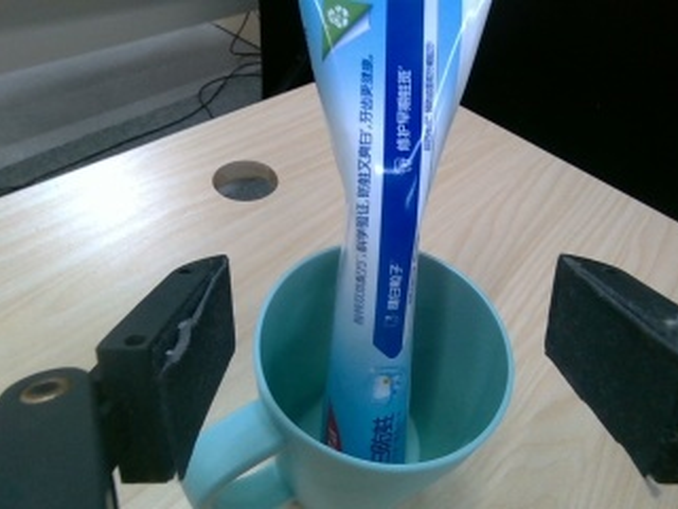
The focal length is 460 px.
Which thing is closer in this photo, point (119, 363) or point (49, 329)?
point (119, 363)

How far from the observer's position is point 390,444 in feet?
0.530

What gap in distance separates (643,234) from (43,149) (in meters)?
1.540

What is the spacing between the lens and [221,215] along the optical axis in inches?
12.85

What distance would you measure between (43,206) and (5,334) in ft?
0.336

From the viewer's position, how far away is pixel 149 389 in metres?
0.065

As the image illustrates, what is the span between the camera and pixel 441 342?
0.194 meters

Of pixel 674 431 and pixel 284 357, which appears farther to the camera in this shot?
pixel 284 357

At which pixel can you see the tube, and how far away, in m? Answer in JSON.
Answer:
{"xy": [395, 213], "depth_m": 0.133}

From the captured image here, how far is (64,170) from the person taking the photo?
1.320 meters

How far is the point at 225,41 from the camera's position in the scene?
2.008 m

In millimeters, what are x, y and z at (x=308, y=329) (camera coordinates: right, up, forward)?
(-13, -32, 193)

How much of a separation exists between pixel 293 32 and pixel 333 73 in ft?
4.427

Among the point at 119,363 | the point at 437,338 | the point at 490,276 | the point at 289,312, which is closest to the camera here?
the point at 119,363

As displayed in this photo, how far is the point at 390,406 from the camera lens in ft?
0.512

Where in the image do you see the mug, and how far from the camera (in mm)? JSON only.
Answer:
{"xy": [465, 367], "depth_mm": 183}

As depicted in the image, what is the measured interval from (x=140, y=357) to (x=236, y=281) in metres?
0.227

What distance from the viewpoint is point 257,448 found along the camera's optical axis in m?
0.133

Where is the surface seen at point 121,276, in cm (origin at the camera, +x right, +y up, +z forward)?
(-13.2, -1.4, 27.9)
